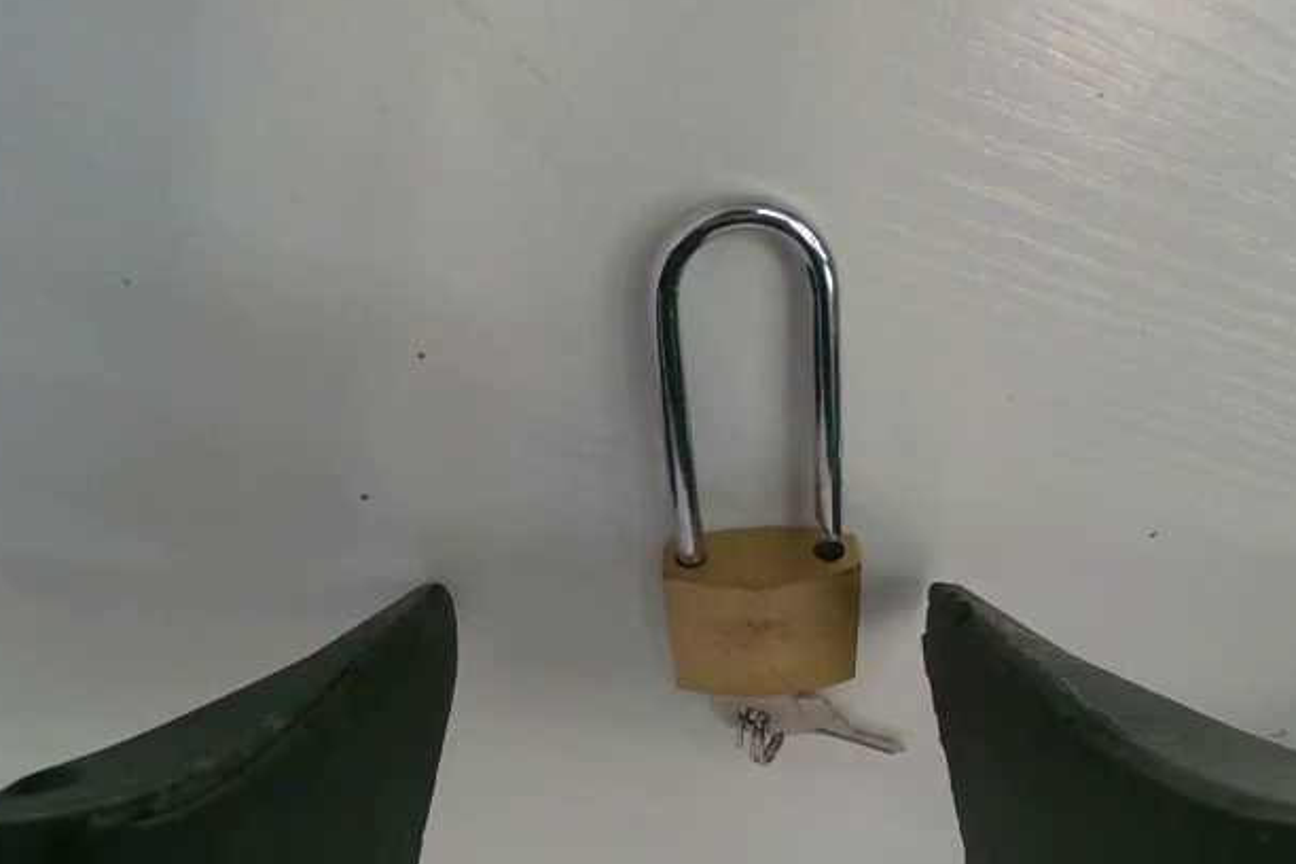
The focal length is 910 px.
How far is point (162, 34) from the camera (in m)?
0.096
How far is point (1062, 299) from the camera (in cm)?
12.1
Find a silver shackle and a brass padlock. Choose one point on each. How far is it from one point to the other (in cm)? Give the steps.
Silver shackle: at (754, 214), depth ≈ 11.0 cm
Brass padlock: at (761, 581), depth ≈ 13.7 cm
Gap in the image plane ≈ 4.7 cm
Depth gap = 13.7 − 11.0 = 2.7 cm
Straight-line distance = √(gap in the image plane² + depth gap²) = √(4.7² + 2.7²) = 5.4 cm
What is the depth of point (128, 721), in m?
0.170
